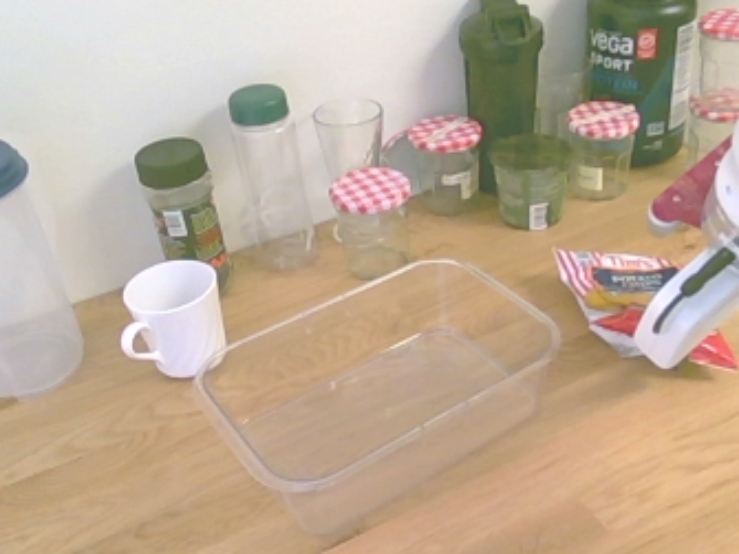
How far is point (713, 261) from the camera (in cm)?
56.3
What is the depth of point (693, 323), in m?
0.571
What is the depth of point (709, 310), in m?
0.573
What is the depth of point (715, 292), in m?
0.573
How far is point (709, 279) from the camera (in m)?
0.564
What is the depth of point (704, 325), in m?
0.604
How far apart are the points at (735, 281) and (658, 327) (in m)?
0.061
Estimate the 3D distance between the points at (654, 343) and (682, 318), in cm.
3.6
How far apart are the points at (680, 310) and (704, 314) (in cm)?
1.7
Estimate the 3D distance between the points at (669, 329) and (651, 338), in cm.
2.2
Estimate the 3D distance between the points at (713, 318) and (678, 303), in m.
0.063
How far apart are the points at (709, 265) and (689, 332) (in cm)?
4.7
